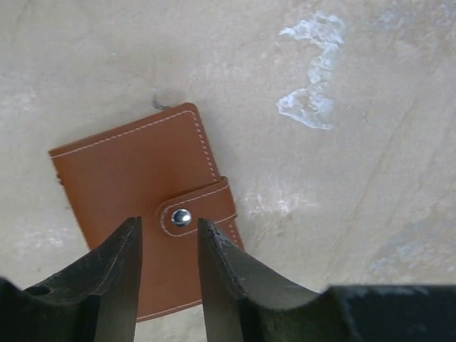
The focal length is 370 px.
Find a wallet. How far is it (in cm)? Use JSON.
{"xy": [136, 171], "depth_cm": 18.2}
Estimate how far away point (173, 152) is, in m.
0.180
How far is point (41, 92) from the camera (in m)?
0.188
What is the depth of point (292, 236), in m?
0.211
